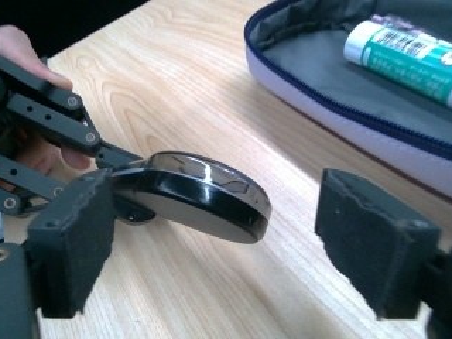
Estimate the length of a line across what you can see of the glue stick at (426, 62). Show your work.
Actual span: about 2.9 cm
Opposite edges: (414, 90), (437, 38)
Span in the image = sqrt((437 - 414)^2 + (90 - 38)^2) = 57 px
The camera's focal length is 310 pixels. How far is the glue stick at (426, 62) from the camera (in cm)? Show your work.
Depth = focal length * actual span / span in the image = 310 * 2.9 / 57 = 15.8 cm
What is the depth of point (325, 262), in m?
0.140
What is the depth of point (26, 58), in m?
0.178
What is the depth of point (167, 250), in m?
0.170
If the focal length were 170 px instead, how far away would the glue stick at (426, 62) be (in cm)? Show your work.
Depth = focal length * actual span / span in the image = 170 * 2.9 / 57 = 8.6 cm
